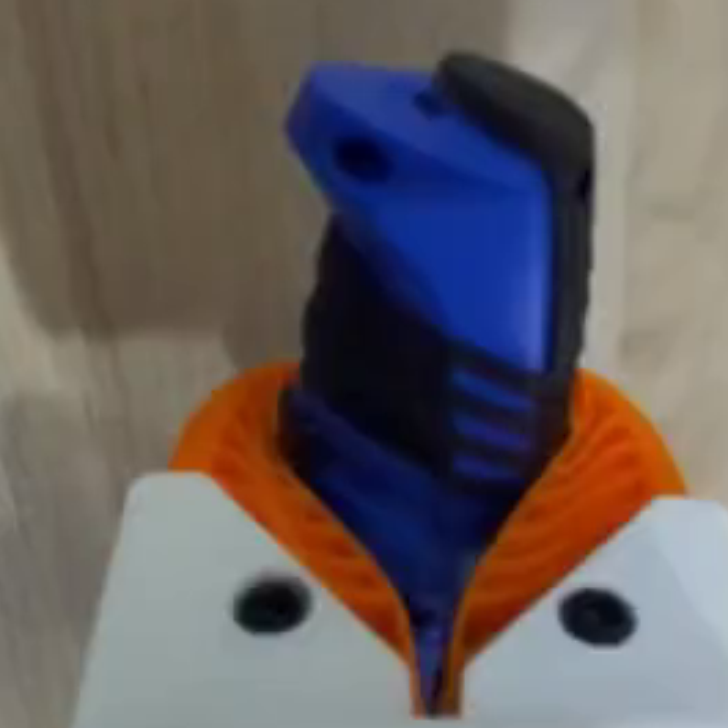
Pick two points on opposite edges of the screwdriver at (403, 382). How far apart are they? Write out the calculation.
Real span ≈ 4.7 cm
Edge pixels: (295, 381), (573, 386)
Apparent span = √((573 − 295)² + (386 − 381)²) = 278 px
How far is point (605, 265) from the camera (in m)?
0.262
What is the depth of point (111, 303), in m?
0.224
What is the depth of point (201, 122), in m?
0.215
